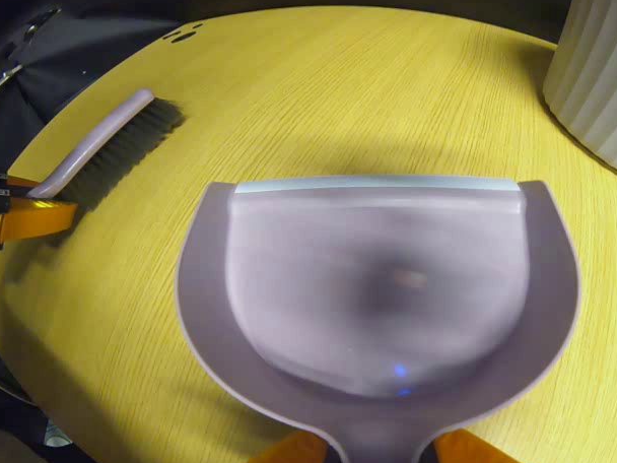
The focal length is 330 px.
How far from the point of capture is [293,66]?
1.014 ft

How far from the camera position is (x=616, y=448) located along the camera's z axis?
8.0 cm

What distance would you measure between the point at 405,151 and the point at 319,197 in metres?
0.082

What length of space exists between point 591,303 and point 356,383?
153 millimetres

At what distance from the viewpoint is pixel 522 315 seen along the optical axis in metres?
0.135

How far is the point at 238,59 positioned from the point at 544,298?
1.352ft

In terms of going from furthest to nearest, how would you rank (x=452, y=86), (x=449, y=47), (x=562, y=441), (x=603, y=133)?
(x=449, y=47)
(x=452, y=86)
(x=603, y=133)
(x=562, y=441)

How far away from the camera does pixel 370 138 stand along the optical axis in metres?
0.230

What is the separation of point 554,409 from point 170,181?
316 mm

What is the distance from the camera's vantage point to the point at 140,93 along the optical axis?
0.246 meters

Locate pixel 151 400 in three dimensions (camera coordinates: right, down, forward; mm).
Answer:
(-105, 109, 159)

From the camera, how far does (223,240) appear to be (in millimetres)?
191

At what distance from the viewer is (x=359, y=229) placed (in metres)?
0.177

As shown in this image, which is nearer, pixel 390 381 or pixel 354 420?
pixel 354 420

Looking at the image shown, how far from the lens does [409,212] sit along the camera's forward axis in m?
0.173

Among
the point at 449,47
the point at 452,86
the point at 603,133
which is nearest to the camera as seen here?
the point at 603,133

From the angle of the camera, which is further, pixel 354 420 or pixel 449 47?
pixel 449 47

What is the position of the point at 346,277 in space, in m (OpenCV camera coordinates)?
(0.020, 0.028, 0.169)

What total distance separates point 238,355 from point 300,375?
3.3 cm

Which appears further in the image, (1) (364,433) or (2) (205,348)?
(2) (205,348)

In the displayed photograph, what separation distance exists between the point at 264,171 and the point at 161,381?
0.561 feet

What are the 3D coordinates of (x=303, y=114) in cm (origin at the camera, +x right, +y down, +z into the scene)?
(-0.8, -11.1, 25.7)

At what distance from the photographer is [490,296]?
0.477 ft
